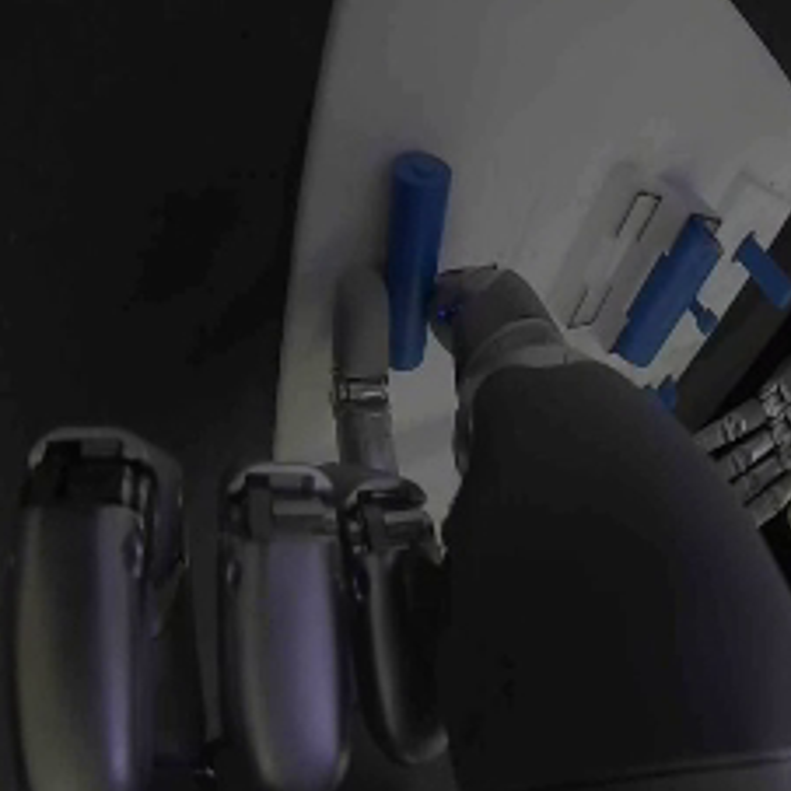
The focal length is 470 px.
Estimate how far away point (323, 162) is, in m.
0.10
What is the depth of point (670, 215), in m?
0.17
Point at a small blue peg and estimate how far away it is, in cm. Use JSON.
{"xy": [418, 253], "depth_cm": 11.0}
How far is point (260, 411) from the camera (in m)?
0.14
